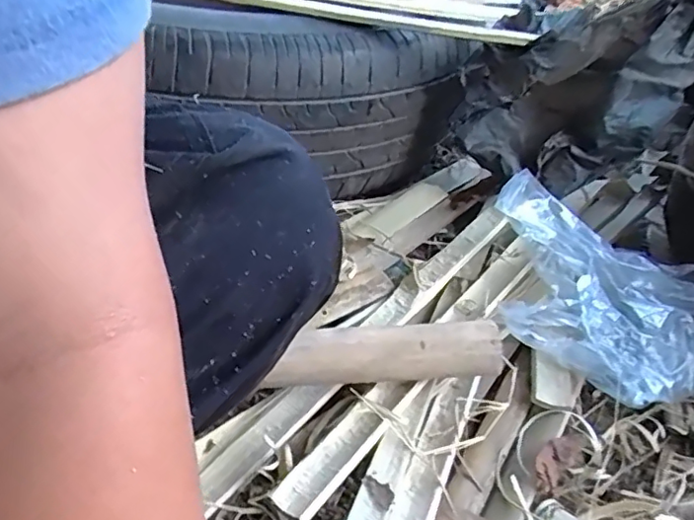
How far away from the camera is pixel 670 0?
481mm

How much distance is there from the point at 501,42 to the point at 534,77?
1.71 inches

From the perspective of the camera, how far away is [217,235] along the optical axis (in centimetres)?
22.3

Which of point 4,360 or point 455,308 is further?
point 455,308

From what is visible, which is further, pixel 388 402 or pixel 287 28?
pixel 287 28

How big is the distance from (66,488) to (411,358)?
0.833 ft

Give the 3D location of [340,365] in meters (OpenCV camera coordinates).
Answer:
(-0.005, 0.069, 0.376)

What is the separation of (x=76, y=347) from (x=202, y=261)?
7.2 centimetres

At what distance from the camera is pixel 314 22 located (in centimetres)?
50.5

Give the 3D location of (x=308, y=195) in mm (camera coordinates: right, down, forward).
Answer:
(-17, -28, 251)

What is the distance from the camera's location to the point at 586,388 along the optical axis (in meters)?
0.461

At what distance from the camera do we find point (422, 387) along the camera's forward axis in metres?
0.405

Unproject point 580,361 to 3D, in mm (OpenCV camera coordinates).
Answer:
(170, 74, 428)

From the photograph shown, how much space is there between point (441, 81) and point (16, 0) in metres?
0.491

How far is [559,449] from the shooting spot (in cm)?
39.5

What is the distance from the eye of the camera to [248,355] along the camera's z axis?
0.812ft

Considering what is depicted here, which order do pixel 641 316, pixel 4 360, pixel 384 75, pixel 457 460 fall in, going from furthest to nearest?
pixel 384 75, pixel 641 316, pixel 457 460, pixel 4 360

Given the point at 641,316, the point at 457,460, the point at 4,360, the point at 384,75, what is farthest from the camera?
the point at 384,75

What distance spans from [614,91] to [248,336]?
412 millimetres

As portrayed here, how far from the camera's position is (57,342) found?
15.2 centimetres

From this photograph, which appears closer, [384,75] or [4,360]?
[4,360]

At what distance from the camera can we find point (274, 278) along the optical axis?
23.5 centimetres

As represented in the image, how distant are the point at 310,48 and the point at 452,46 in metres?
0.148
